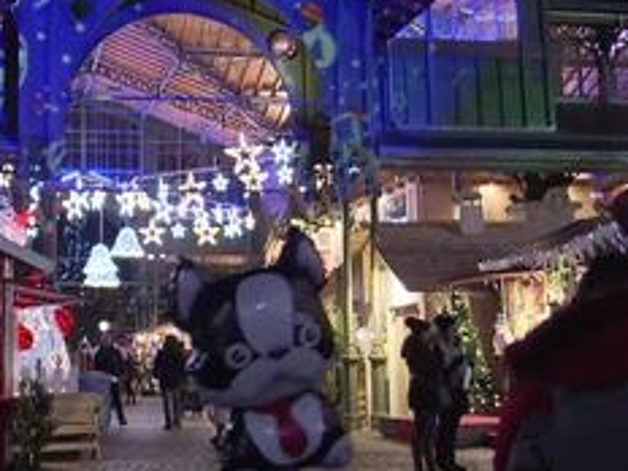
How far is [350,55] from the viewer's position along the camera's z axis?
2136 cm

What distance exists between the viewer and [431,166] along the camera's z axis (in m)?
22.2

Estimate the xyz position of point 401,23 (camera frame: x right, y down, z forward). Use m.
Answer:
(1.47, -3.62, 21.83)

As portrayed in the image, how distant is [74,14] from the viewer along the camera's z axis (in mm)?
19896

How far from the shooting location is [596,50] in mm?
25134

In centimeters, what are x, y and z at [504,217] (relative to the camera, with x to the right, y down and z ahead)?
(363, -35, 2525)

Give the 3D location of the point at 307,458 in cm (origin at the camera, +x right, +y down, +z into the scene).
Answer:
(-3, 86, 493)

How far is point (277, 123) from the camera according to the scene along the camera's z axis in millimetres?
26944

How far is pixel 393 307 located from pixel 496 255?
1.97m

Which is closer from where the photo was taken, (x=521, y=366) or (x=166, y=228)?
(x=521, y=366)

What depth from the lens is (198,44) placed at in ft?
84.2

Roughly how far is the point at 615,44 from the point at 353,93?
21.3 feet

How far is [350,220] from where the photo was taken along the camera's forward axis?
2150cm

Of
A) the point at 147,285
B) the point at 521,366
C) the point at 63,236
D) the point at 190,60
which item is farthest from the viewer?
the point at 147,285

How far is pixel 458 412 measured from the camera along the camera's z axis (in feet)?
48.2

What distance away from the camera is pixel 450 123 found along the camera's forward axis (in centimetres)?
2290

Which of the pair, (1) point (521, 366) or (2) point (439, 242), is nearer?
(1) point (521, 366)

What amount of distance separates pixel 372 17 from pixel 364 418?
6845mm

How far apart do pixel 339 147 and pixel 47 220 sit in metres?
4.91

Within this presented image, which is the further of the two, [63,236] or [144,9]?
[63,236]

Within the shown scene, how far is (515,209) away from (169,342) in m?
7.05

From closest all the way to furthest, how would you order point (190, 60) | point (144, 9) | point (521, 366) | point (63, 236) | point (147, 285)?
1. point (521, 366)
2. point (144, 9)
3. point (190, 60)
4. point (63, 236)
5. point (147, 285)

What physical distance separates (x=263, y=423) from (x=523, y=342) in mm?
1883
